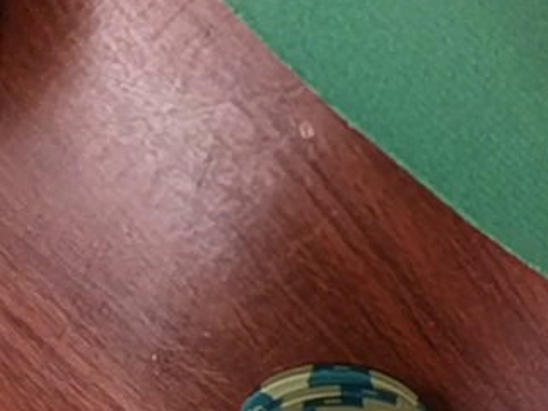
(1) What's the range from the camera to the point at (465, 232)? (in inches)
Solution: 3.5
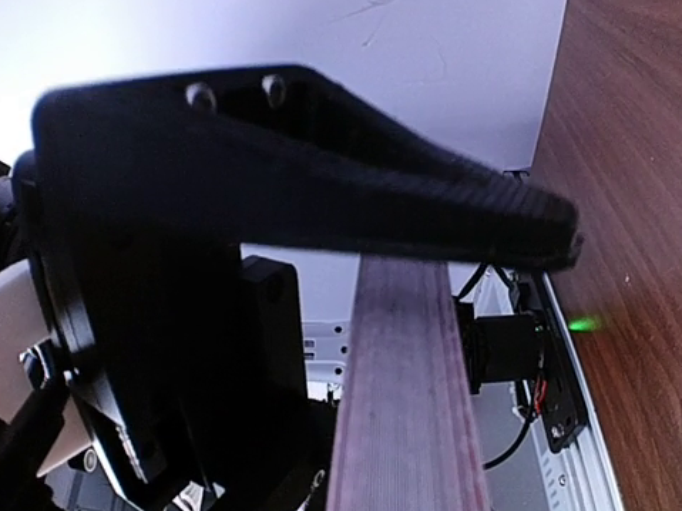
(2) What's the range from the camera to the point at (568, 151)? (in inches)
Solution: 14.5
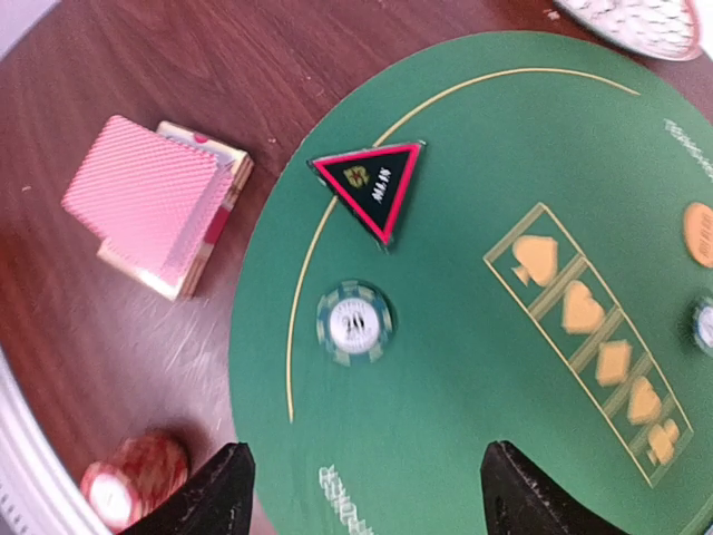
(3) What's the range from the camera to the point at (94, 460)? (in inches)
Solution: 7.7
